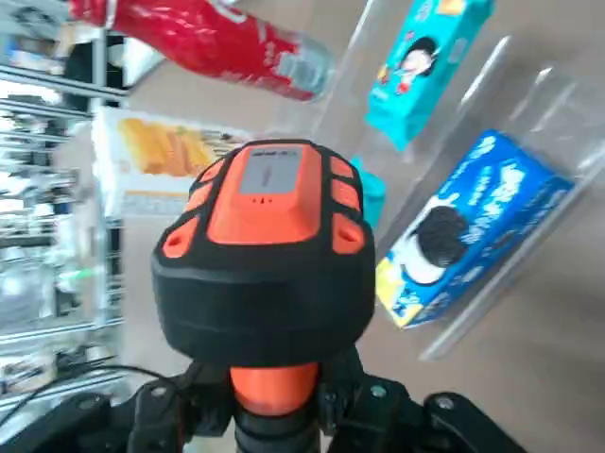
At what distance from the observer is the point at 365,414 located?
0.306ft

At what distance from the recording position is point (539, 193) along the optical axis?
0.833 feet

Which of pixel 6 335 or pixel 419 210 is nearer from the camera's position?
pixel 419 210

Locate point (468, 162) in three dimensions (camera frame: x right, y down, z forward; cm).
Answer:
(12.8, -5.3, 28.6)

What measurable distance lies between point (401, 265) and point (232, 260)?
0.280 meters

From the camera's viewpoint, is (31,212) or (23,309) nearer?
(23,309)

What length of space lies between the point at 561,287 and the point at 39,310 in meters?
3.687

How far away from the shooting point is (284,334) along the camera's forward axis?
7.7cm

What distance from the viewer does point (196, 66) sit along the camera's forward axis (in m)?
0.260

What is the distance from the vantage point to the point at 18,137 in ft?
9.670

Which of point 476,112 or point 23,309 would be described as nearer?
point 476,112

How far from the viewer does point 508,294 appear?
344 millimetres

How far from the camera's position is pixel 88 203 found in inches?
80.54

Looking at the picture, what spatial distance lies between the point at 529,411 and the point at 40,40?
5387 millimetres

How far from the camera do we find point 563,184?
262mm

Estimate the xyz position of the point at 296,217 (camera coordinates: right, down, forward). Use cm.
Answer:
(-0.2, -0.3, 8.7)

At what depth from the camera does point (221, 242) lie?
0.082 metres

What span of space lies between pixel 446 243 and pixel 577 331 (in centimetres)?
13.3

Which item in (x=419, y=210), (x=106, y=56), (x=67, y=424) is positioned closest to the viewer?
(x=67, y=424)

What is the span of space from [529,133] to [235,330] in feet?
1.137

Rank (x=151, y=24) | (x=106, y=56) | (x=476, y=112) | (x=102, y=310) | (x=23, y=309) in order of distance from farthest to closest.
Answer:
(x=23, y=309)
(x=102, y=310)
(x=106, y=56)
(x=476, y=112)
(x=151, y=24)

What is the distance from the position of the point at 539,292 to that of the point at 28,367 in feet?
13.263

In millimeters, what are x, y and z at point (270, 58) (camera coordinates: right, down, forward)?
(-26, -130, 275)
